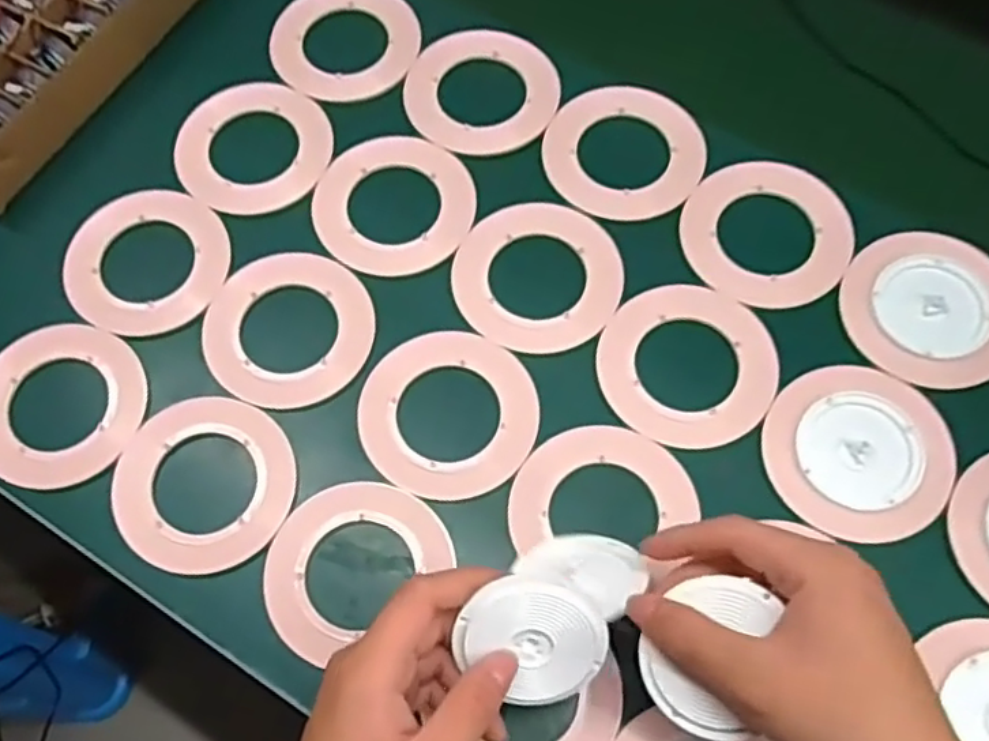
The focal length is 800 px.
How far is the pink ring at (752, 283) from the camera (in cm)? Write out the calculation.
Edge pixels: (679, 235), (854, 235)
Physical size ≈ 10.7 cm
Size in the image = 854 - 679 = 175 px
Distance from the camera = focal length × physical size / size in the image = 800 × 10.7 / 175 = 48.9 cm
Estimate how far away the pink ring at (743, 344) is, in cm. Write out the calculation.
Edge pixels: (595, 364), (779, 364)
Physical size ≈ 10.7 cm
Size in the image = 779 - 595 = 184 px
Distance from the camera = focal length × physical size / size in the image = 800 × 10.7 / 184 = 46.5 cm
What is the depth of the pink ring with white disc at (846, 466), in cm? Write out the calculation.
Edge pixels: (761, 453), (956, 453)
Physical size ≈ 10.7 cm
Size in the image = 956 - 761 = 195 px
Distance from the camera = focal length × physical size / size in the image = 800 × 10.7 / 195 = 43.9 cm
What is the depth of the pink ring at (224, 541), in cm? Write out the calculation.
Edge pixels: (111, 483), (297, 483)
Physical size ≈ 10.5 cm
Size in the image = 297 - 111 = 186 px
Distance from the camera = focal length × physical size / size in the image = 800 × 10.5 / 186 = 45.2 cm
